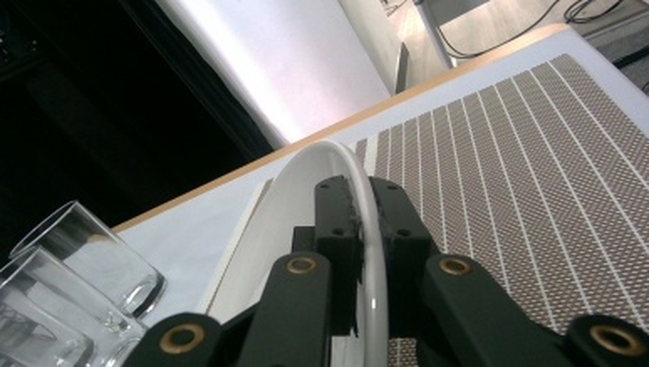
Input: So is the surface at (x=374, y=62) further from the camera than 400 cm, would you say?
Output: no
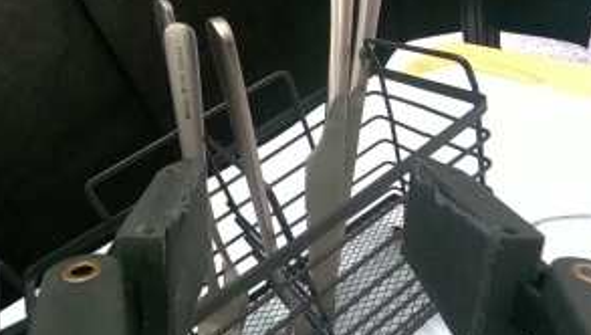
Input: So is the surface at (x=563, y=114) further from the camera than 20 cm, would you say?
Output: yes
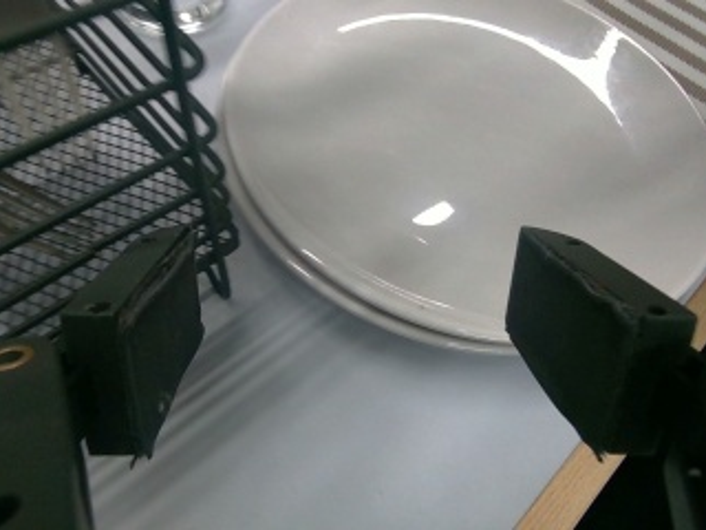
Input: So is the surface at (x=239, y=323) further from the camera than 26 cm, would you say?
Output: no
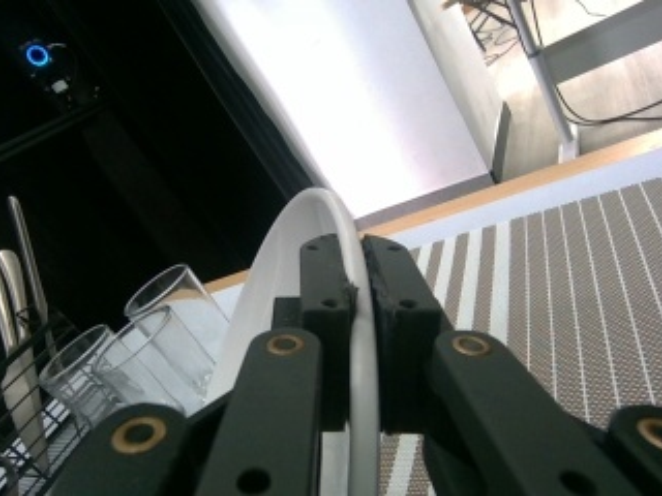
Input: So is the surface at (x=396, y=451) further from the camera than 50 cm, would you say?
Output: no
